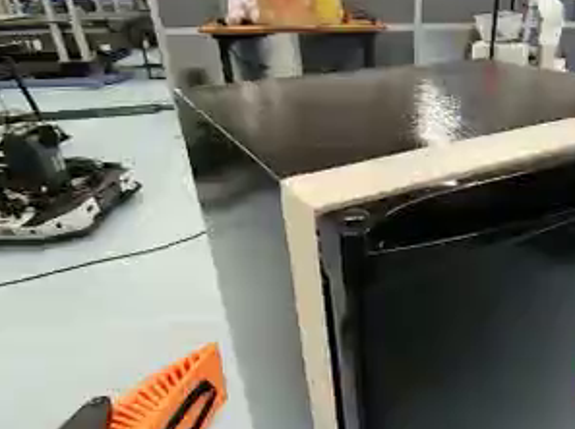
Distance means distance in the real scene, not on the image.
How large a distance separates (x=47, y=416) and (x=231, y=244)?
992mm

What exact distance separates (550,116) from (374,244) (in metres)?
0.237

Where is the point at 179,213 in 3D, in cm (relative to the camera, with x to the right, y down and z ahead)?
(-45.8, 0.5, 223.8)

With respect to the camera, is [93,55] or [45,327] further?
[93,55]

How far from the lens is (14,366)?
4.561ft

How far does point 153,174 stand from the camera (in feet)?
9.068

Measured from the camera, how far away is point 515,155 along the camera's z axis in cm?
26.7

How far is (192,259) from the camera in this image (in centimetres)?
182.6

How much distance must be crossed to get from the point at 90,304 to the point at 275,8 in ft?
5.869

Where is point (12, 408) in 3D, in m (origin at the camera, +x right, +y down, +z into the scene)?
(-0.637, 0.468, 1.242)

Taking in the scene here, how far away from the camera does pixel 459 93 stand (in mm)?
433

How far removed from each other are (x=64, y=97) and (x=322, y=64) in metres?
2.788

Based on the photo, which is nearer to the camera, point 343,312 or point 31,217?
point 343,312

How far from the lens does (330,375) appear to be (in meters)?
0.287

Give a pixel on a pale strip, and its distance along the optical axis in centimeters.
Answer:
[444,165], 26.4 centimeters

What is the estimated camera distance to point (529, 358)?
11.90 inches

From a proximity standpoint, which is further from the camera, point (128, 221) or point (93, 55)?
point (93, 55)

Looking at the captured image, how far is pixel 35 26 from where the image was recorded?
16.920 ft
